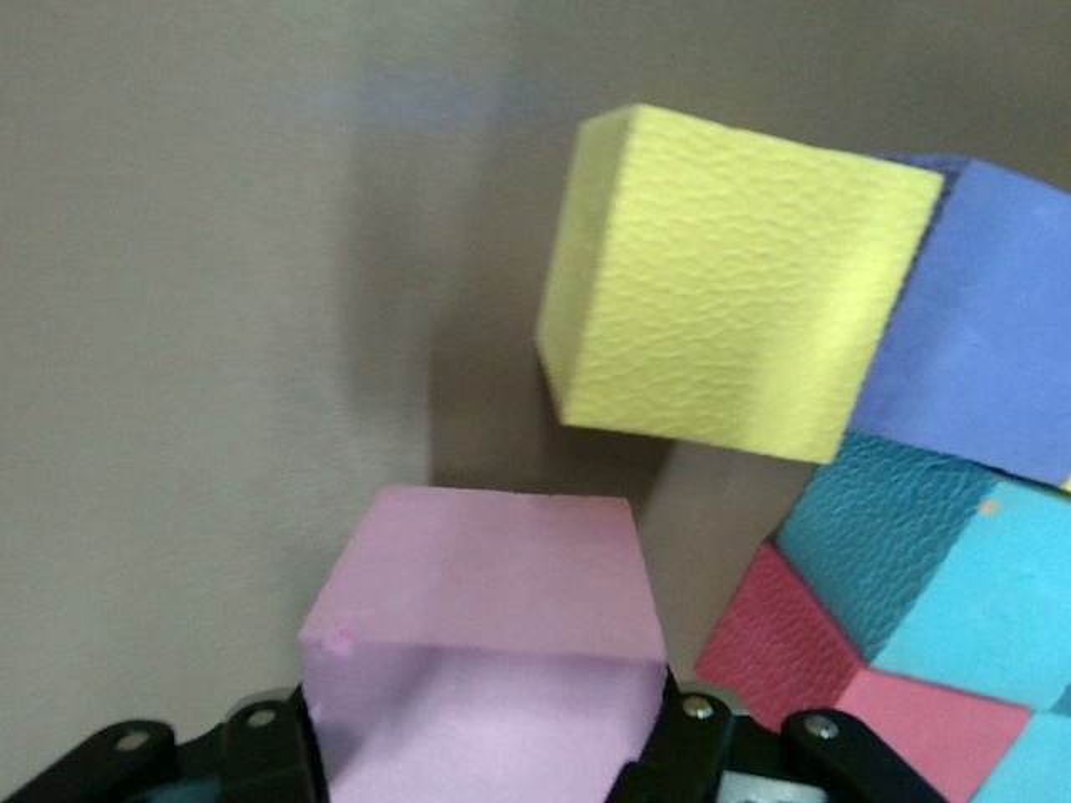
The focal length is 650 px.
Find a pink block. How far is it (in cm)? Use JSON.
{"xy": [487, 643], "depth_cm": 10.3}
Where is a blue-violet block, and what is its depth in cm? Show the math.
Location: (988, 320)
Endpoints: (958, 455), (1006, 170)
Span in pixels = √((1006 - 958)² + (455 - 170)²) = 289 px
True span ≈ 6.0 cm
Distance from the camera = focal length · true span / span in pixels = 650 · 6.0 / 289 = 13.5 cm
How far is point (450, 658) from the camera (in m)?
0.102
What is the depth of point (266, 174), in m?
0.169
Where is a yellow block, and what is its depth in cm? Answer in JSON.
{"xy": [737, 285], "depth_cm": 12.1}
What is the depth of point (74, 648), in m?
0.218
